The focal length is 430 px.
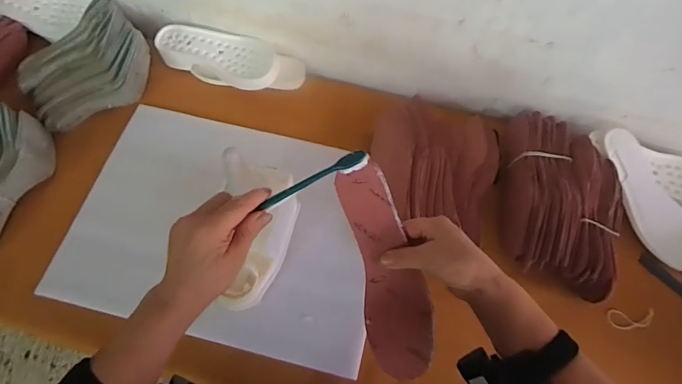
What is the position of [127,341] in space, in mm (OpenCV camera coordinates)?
(-179, 125, 360)

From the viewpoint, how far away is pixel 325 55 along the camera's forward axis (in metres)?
0.813

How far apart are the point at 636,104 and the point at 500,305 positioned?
21.64 inches

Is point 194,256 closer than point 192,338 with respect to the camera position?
Yes

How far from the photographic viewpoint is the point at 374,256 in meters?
0.452

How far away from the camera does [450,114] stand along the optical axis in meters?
0.774

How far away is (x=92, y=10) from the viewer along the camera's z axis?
81.9cm

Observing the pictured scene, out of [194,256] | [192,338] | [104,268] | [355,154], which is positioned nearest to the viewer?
[194,256]

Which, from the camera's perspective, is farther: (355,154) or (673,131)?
(673,131)

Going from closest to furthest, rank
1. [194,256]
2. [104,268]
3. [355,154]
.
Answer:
[194,256]
[355,154]
[104,268]

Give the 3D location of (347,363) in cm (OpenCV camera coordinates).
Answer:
(1.0, 25.0, 63.1)

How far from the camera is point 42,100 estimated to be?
75.4 cm

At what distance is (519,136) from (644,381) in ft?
1.364

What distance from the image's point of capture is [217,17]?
802mm

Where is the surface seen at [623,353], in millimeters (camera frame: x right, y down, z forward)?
(430, 246, 657)

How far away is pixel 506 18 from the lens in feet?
2.146

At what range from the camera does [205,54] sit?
835mm

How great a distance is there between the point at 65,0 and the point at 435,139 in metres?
0.813

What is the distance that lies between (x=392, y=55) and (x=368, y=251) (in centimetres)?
45.2

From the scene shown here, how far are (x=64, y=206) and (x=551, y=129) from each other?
858mm

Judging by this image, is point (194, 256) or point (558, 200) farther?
point (558, 200)

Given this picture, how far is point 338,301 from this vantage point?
2.155 feet

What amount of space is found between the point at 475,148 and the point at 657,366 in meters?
0.426
